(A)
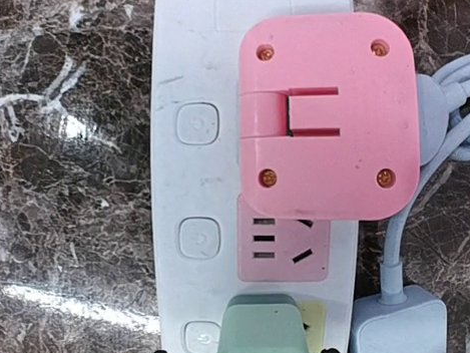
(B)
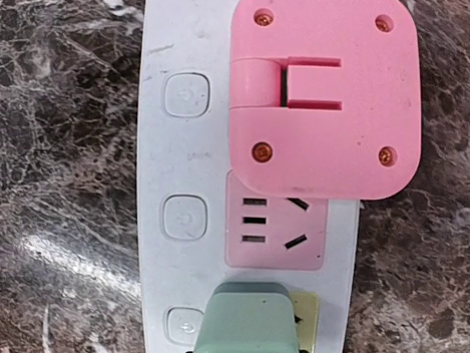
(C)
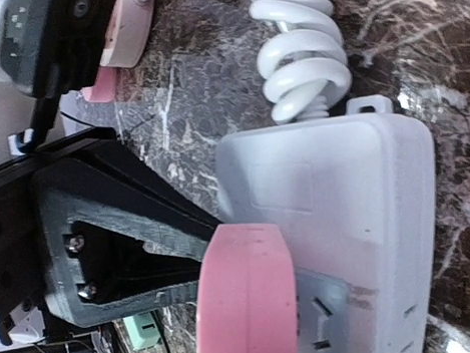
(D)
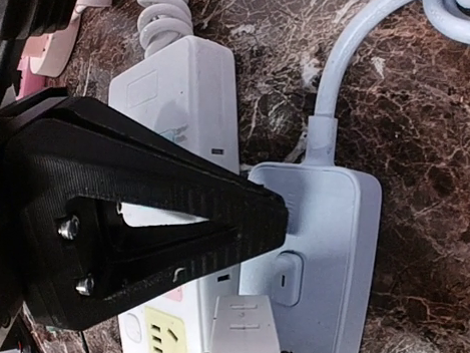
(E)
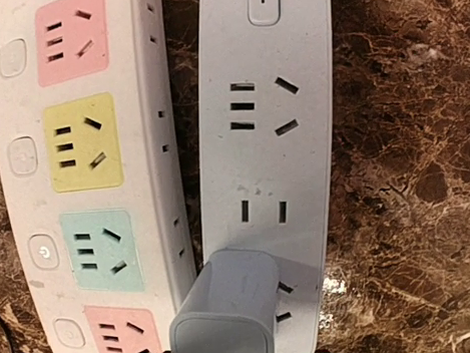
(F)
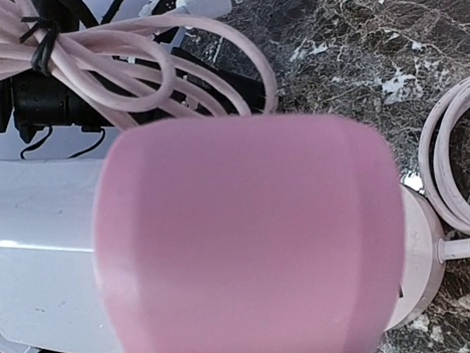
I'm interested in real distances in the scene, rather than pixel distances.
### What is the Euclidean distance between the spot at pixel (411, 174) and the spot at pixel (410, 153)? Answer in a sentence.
I'd say 1.4 cm.

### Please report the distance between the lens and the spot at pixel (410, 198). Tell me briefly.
Estimated at 17.1 cm.

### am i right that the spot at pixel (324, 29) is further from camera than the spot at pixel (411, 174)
yes

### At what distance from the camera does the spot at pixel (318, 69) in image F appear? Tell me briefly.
28.4 cm from the camera.

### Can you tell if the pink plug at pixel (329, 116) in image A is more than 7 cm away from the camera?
yes

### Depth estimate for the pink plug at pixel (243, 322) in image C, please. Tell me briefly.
5.9 cm, roughly.

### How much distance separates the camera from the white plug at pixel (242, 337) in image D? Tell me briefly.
Close to 7.8 cm.

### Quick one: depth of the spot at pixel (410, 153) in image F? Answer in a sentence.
That's 20.5 cm.

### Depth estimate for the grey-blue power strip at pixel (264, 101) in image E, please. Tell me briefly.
Somewhere near 10.8 cm.

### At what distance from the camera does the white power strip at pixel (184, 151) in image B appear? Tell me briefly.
About 11.5 cm from the camera.

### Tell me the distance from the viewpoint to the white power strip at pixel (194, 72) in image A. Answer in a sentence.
It's roughly 12.2 cm from the lens.

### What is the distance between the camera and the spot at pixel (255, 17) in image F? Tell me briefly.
Estimated at 37.7 cm.

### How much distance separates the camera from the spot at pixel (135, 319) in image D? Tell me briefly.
17.0 cm from the camera.

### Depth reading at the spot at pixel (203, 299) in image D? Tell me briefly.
13.7 cm.

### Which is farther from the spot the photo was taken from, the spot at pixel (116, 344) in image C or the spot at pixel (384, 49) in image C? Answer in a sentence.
The spot at pixel (116, 344) in image C is further away.

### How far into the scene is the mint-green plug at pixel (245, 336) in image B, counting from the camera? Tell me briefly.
Approximately 7.9 cm.

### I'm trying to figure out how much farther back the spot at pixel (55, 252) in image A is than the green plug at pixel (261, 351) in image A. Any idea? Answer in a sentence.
Depth difference is 7.9 cm.

